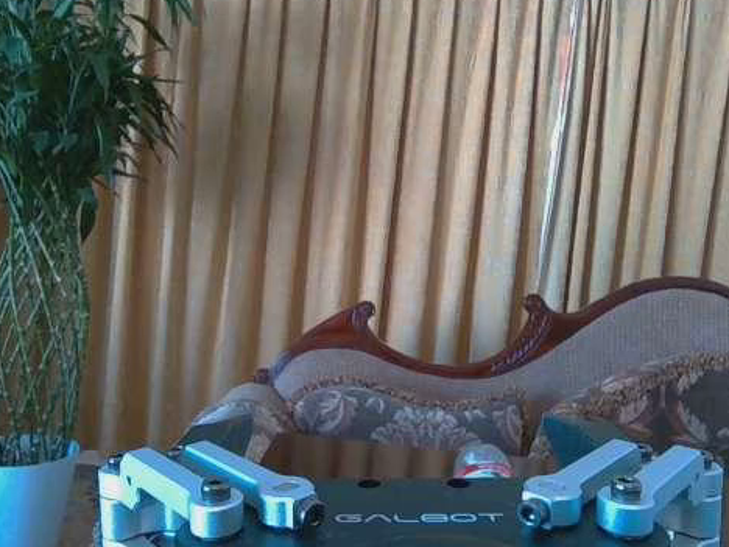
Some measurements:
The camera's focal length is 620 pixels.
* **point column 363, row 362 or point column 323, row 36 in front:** Point column 363, row 362.
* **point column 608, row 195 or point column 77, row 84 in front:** Point column 77, row 84.
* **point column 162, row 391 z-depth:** 2.60 meters.
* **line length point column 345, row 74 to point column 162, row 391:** 1.54 meters.
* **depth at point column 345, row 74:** 2.56 meters.
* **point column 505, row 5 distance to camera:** 2.53 meters.
